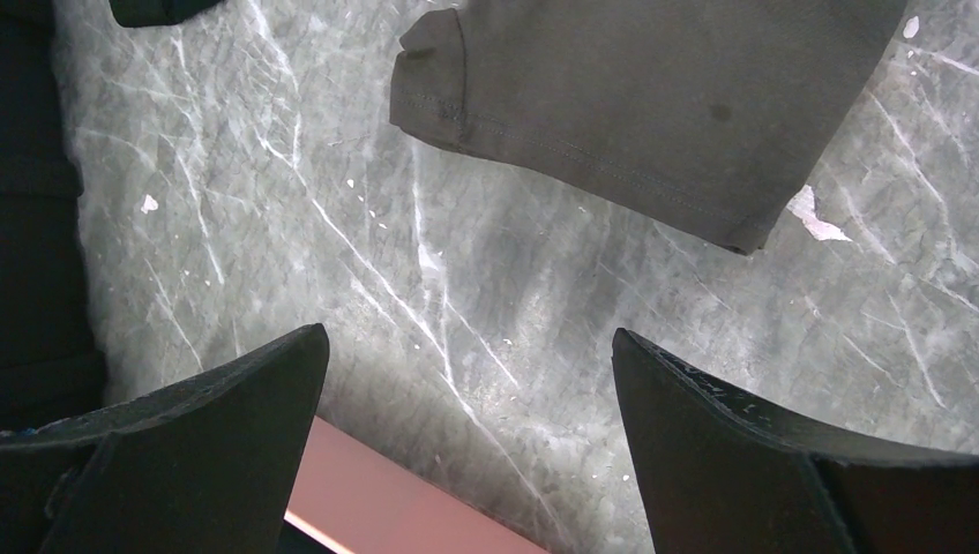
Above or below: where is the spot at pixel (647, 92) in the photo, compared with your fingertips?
above
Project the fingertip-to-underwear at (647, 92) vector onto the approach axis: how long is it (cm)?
13.3
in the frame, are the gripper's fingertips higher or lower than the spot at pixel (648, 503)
higher
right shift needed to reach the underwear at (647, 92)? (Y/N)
Y
